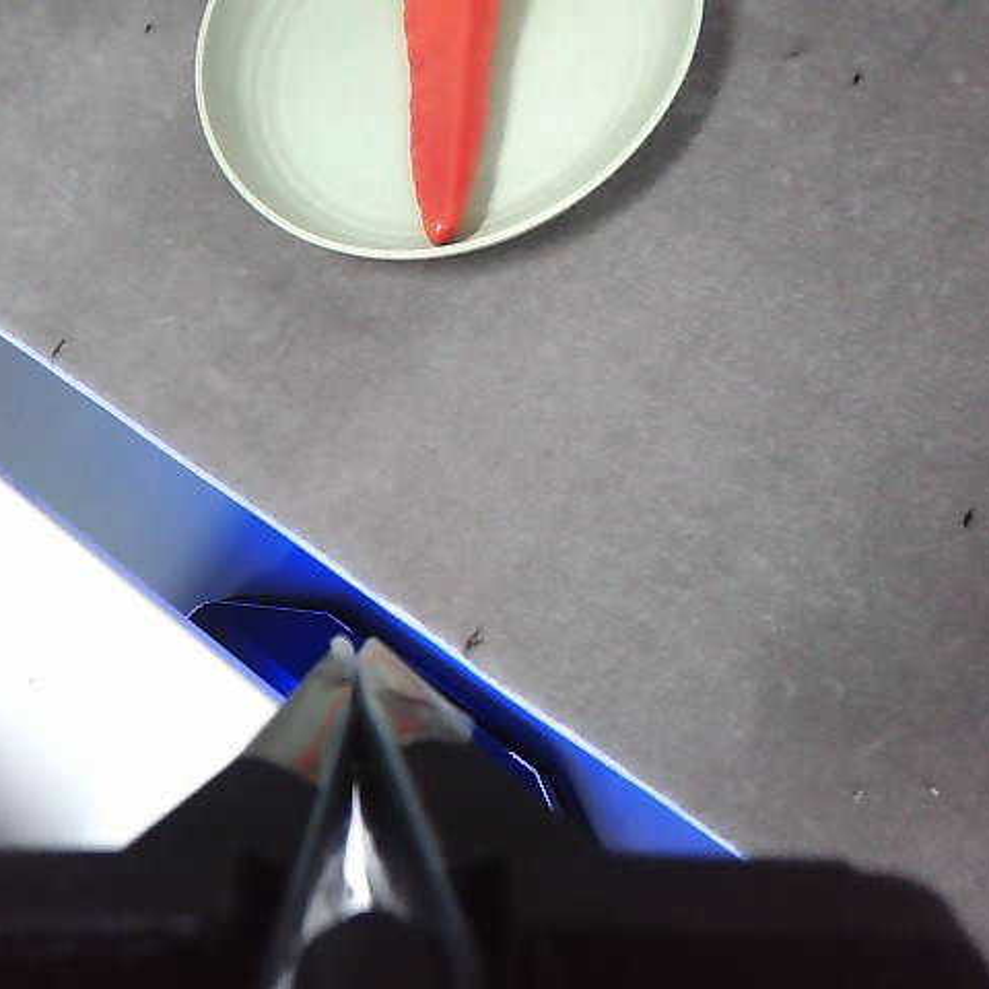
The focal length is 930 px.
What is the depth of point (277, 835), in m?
0.082
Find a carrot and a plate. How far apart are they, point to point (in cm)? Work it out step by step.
Carrot: pixel (450, 101), depth ~ 36.0 cm
Plate: pixel (301, 101), depth ~ 39.9 cm
Gap across the image ~ 6.2 cm
Depth gap = 39.9 - 36.0 = 3.9 cm
Distance = sqrt(gap across the image**2 + depth gap**2) = sqrt(6.2**2 + 3.9**2) = 7.3 cm
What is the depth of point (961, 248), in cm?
31.6
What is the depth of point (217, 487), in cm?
36.8
